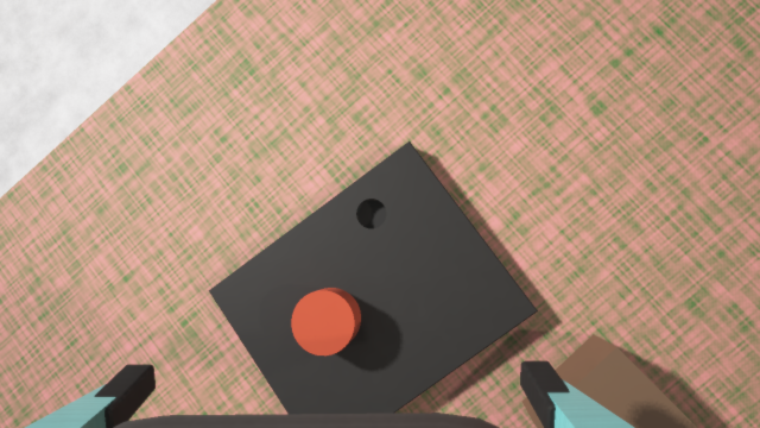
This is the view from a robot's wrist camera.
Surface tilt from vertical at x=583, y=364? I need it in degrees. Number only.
0
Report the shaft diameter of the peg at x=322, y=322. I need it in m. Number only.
0.02
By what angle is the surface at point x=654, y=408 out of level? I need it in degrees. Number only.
0
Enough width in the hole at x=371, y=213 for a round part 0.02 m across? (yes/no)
No.
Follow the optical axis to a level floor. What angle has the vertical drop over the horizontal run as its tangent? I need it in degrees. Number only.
81
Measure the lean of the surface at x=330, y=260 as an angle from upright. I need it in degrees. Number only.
90
